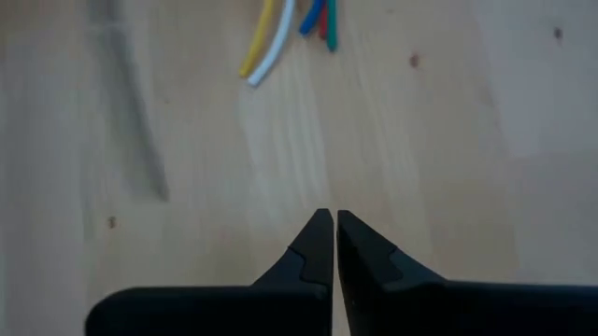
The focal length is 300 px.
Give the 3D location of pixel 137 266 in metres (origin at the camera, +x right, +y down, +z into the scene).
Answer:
(-0.084, 0.051, 0.156)

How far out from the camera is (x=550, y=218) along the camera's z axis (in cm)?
14.6

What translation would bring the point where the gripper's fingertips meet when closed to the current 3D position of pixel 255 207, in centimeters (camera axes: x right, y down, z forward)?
(-3.3, 0.1, 4.8)

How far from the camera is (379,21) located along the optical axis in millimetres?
171

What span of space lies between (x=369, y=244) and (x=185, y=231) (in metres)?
0.114

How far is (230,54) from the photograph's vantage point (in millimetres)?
174

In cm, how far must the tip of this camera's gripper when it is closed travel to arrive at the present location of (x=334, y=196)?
4.7

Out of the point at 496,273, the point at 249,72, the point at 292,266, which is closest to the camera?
the point at 292,266

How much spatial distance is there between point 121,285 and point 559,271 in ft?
0.706

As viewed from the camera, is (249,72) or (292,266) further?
(249,72)

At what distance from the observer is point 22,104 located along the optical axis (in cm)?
17.9

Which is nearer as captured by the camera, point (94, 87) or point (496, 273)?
point (496, 273)

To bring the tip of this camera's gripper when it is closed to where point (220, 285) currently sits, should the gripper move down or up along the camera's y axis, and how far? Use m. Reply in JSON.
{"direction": "down", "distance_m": 0.040}

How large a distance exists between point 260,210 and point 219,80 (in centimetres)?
7.7

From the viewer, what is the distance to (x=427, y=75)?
163 mm

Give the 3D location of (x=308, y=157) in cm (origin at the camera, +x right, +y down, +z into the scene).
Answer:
(0.5, -0.6, 16.0)

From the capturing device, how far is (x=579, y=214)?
145 mm

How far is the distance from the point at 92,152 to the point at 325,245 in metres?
0.159

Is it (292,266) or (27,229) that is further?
(27,229)

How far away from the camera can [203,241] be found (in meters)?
0.156

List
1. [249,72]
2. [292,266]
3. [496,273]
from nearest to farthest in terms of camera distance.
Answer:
1. [292,266]
2. [496,273]
3. [249,72]

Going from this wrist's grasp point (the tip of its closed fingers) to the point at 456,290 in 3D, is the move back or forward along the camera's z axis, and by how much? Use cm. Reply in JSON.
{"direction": "back", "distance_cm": 7.5}

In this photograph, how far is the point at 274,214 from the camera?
0.512 ft

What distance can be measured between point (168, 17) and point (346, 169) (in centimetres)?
14.0

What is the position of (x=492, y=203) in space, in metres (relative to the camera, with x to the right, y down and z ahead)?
(0.096, 0.017, 0.149)

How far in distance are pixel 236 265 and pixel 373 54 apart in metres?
0.134

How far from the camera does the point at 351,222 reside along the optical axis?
0.294 ft
